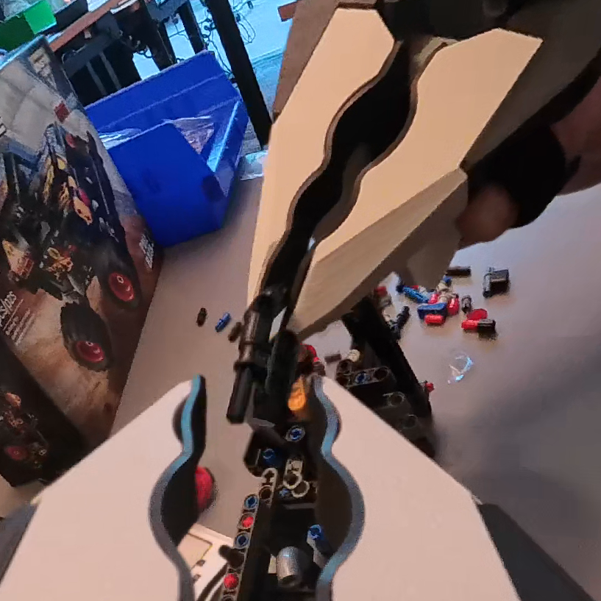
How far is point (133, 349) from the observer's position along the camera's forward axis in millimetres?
450

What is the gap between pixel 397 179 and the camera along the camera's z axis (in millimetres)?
173

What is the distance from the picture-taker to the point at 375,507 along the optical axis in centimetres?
8.9

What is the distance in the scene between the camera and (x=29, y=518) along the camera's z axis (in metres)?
0.08

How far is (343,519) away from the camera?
0.306 feet

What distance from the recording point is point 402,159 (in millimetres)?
175

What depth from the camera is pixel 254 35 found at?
475.4 centimetres

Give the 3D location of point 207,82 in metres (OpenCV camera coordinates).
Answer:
(-0.105, -0.216, 0.704)

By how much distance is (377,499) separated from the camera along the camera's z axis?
0.296 feet

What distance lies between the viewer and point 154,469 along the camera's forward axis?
0.10 metres
